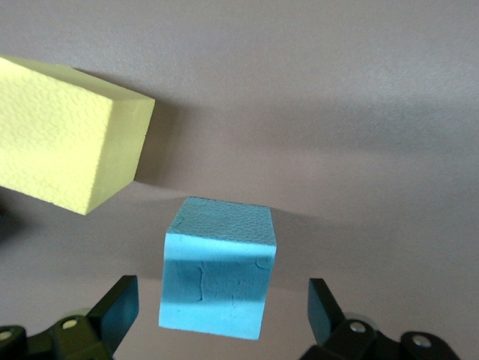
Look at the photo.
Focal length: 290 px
The blue block at column 220, row 243 is the target; the vertical direction the yellow block at column 73, row 127 needs to travel in the image is down.
The yellow block at column 73, row 127, compared to the blue block at column 220, row 243, appears on the left side in the image.
